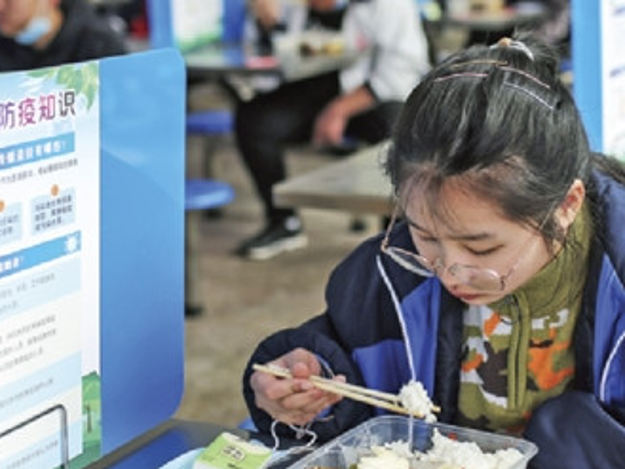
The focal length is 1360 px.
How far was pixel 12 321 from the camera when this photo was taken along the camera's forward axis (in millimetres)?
1326

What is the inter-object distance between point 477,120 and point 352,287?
1.11 feet

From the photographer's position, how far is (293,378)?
1561 mm

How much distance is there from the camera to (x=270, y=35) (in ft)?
19.9

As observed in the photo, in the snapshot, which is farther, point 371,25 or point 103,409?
point 371,25

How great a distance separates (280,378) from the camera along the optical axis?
1588 millimetres

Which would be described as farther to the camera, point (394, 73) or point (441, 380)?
point (394, 73)

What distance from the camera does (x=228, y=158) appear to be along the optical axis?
24.3ft

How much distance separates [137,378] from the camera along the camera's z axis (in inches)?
61.1

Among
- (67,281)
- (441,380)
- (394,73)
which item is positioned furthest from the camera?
(394,73)

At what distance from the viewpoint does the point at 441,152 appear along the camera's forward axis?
1.46m

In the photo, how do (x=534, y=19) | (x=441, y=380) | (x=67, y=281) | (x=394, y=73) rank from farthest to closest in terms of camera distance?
(x=534, y=19), (x=394, y=73), (x=441, y=380), (x=67, y=281)

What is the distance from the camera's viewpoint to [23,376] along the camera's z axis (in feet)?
4.47

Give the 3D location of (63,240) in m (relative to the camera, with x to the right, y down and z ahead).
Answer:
(-0.25, 0.01, 1.39)

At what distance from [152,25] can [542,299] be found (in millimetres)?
4166

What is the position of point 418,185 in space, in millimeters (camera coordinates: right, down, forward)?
(117, -54, 1487)

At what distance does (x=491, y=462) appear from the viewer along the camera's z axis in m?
1.42

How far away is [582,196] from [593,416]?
0.27 metres

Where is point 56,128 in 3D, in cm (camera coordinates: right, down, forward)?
(-25, -10, 136)

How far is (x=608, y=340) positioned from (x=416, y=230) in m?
0.26

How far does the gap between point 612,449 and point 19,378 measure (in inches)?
24.1

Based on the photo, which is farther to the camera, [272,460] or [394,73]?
[394,73]

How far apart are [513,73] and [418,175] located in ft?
0.52
